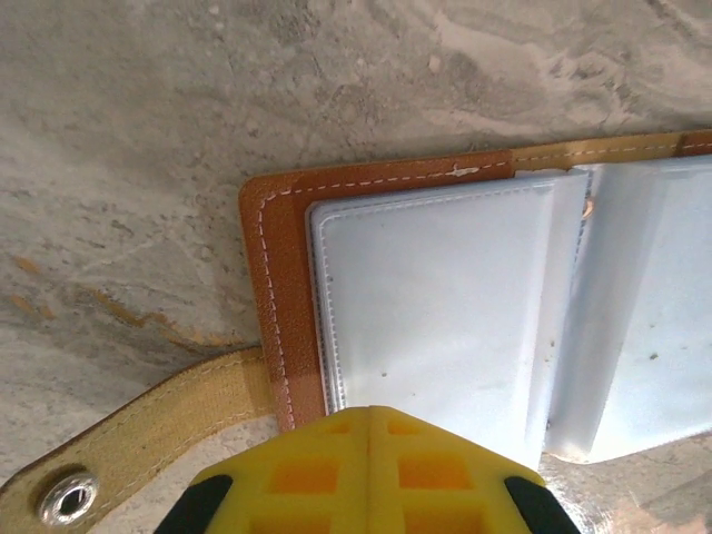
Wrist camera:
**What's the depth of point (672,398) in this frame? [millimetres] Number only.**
133

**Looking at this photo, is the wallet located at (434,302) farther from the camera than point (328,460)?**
yes

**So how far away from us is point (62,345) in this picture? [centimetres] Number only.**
9.3

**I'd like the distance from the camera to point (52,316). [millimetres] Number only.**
90

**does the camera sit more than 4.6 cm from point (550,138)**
yes

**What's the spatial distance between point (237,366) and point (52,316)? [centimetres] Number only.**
4.0

